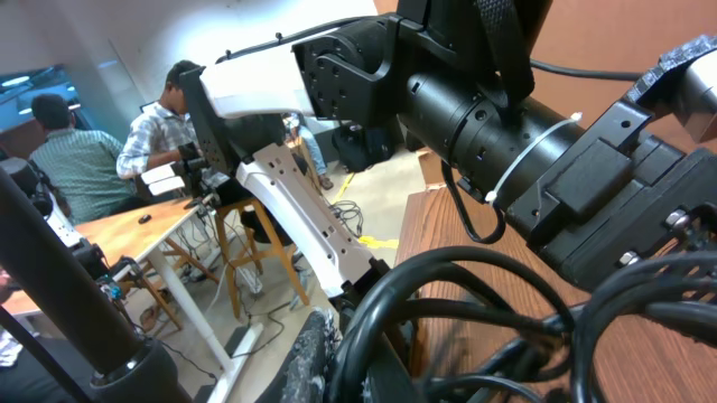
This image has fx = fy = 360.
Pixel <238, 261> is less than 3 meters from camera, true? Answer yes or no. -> yes
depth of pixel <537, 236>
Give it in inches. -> Roughly 6.0 inches.
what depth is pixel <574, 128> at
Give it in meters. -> I'd say 0.171 meters.
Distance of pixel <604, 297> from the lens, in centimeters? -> Roughly 12.9 centimeters from the viewpoint.
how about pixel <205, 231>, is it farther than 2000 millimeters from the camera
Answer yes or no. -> yes
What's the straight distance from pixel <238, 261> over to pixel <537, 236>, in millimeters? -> I'd say 2210 millimeters.
